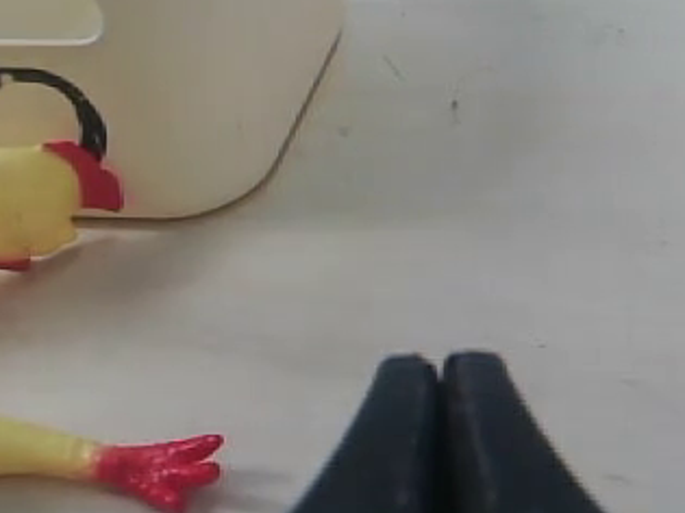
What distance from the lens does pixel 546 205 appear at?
17.89 inches

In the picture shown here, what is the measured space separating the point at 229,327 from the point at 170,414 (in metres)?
0.045

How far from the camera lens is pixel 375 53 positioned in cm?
58.7

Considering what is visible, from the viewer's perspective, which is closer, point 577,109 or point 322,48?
point 577,109

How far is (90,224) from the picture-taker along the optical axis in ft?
1.578

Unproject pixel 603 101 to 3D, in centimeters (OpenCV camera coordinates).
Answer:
(13.0, -7.7, 52.1)

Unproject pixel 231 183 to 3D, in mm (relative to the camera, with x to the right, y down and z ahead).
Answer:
(-48, -32, 468)

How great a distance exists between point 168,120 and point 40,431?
0.436 feet

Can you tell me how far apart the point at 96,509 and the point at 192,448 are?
0.114 feet

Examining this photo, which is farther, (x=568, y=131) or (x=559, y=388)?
(x=568, y=131)

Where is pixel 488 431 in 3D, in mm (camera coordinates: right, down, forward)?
(13, 16, 98)

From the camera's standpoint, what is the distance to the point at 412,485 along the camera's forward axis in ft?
0.296

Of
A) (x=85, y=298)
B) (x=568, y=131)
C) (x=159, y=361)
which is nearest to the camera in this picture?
(x=159, y=361)

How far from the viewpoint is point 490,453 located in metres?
0.094

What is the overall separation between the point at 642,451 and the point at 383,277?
0.420 ft

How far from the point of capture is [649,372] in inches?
14.59

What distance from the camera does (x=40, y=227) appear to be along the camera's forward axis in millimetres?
435

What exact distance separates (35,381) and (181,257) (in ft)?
0.257

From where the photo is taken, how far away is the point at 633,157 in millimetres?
477

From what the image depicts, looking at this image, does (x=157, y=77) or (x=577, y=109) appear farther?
(x=577, y=109)

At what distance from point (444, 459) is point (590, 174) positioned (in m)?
0.392

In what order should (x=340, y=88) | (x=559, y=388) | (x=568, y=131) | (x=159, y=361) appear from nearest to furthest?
(x=559, y=388) < (x=159, y=361) < (x=568, y=131) < (x=340, y=88)

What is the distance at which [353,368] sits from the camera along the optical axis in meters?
0.389
